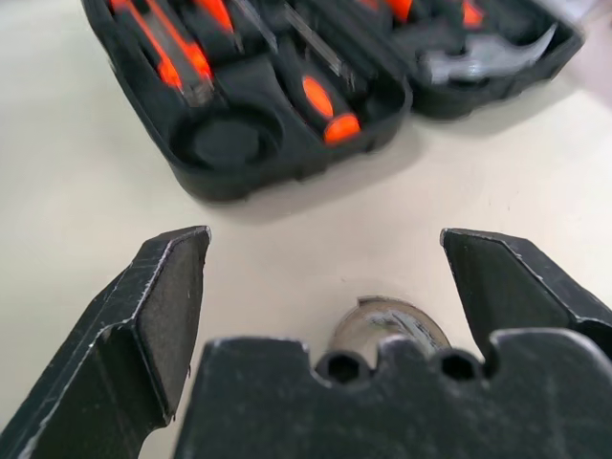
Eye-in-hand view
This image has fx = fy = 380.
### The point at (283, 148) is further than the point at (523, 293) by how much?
4.6 in

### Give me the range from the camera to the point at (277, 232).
7.4 in

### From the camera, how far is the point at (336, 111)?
7.9 in

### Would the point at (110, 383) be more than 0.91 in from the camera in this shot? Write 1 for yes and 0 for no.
1

